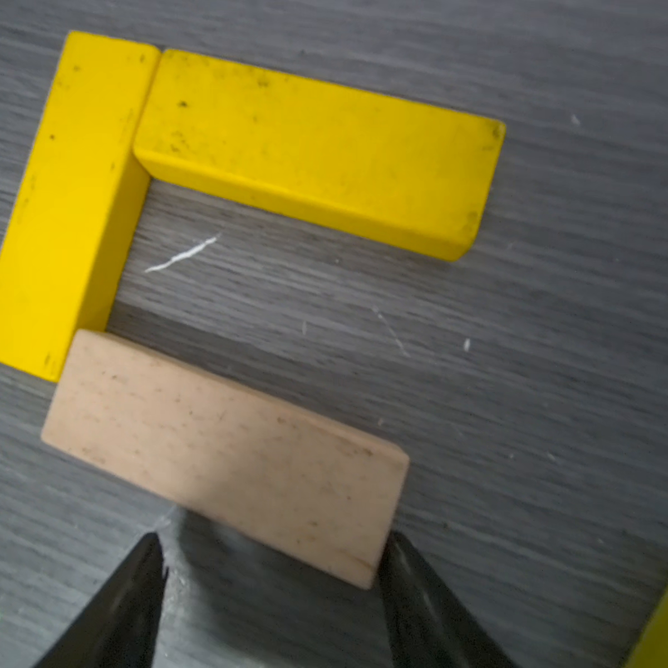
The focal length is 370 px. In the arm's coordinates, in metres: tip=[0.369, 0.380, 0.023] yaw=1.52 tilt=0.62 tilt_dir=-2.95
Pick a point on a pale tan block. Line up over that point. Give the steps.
Pale tan block: pixel (227, 450)
Spot straight below the gripper: (283, 550)
Offset right in the picture ≈ -0.011 m
Offset up in the picture ≈ 0.023 m
Picture right, in the arm's axes = (cos(yaw), sin(yaw)) = (cos(1.52), sin(1.52)) = (0.051, 0.999)
Picture up, in the arm's axes = (-sin(yaw), cos(yaw)) = (-0.999, 0.051)
Move = offset right × picture right + offset up × picture up = -0.011 × (0.051, 0.999) + 0.023 × (-0.999, 0.051) = (-0.024, -0.010) m
New position = tip + move = (0.369, 0.380) + (-0.024, -0.010) = (0.345, 0.370) m
Distance to move = √((-0.024)² + (-0.010)²) = 0.026 m
Lined up before moving (within 0.02 m)? 0.026 ≥ 0.02, so no
